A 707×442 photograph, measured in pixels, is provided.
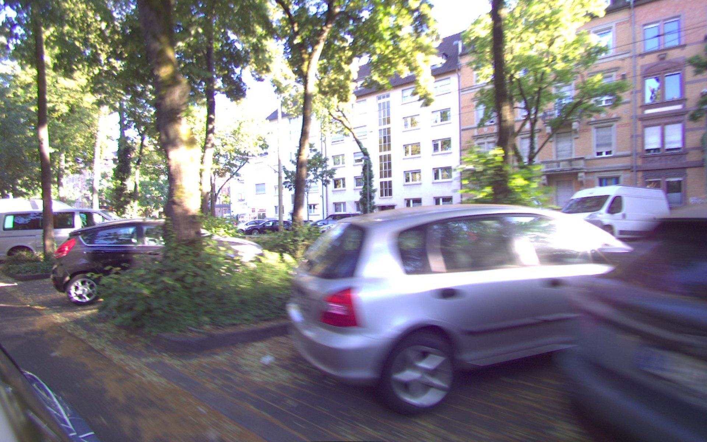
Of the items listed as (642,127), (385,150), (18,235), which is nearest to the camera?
(18,235)

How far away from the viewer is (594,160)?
27.7 meters

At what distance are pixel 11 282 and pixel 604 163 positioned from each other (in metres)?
33.5

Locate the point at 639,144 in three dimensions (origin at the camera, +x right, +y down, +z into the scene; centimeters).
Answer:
(2059, -519, 2595)

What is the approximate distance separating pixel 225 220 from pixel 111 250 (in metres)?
3.06

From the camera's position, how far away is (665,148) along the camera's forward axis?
82.6 ft

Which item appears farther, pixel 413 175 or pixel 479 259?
pixel 413 175

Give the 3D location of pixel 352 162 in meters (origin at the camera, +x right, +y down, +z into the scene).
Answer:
(0.52, -6.41, 42.12)

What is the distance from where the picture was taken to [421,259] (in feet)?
14.1

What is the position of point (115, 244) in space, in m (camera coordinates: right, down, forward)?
(-5.06, 0.52, 8.01)

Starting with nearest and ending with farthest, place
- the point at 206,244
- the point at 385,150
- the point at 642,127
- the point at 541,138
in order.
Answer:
the point at 206,244 → the point at 642,127 → the point at 541,138 → the point at 385,150

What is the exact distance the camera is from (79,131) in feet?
69.8

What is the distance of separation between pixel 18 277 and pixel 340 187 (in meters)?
38.1

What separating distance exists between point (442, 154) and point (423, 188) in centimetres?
361

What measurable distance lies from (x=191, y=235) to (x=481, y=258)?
4034 mm

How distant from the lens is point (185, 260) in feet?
17.0

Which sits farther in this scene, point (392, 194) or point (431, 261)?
point (392, 194)

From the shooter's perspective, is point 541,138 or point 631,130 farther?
point 541,138

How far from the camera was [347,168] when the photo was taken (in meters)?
42.4

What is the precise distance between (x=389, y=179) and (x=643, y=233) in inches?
1478

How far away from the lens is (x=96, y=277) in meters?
6.76

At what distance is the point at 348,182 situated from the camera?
42511 millimetres

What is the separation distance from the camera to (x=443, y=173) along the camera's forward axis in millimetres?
40304
